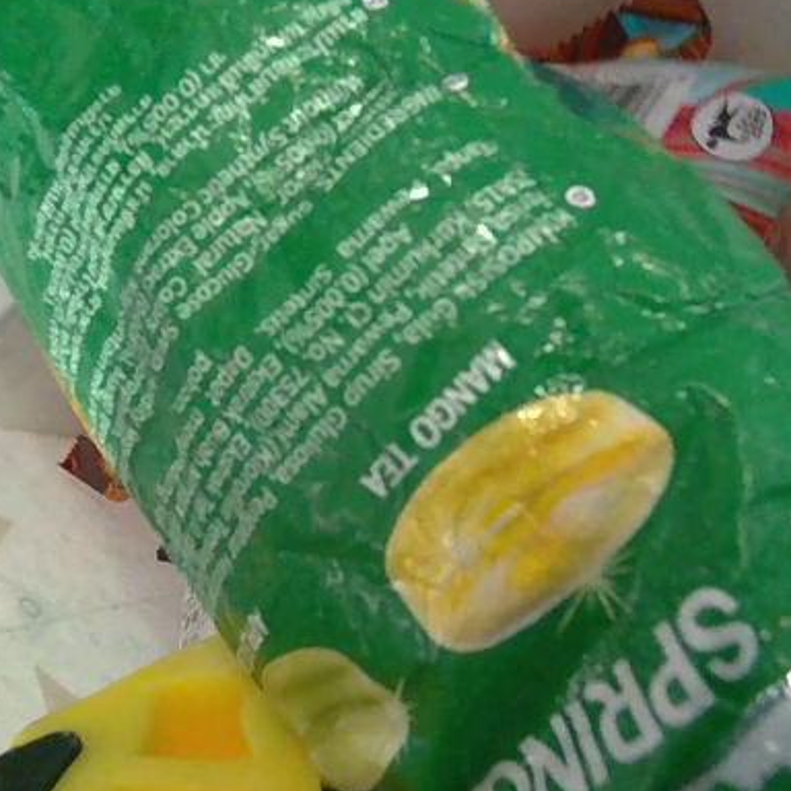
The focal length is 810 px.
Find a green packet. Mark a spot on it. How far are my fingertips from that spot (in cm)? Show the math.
Where the fingertips would meet: at (397, 641), depth ≈ 9.3 cm
Green packet: at (489, 433), depth ≈ 5.7 cm
Forward = object depth - fingertip depth = 5.7 - 9.3 = -3.6 cm
Right of the fingertips ≈ 0.6 cm
Down from the fingertips ≈ -2.9 cm
Straight-line distance = √(forward² + right² + down²) = √((-3.6)² + 0.6² + (-2.9)²) = 4.7 cm
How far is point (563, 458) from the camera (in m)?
0.06
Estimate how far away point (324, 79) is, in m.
0.07
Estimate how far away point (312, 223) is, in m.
0.07
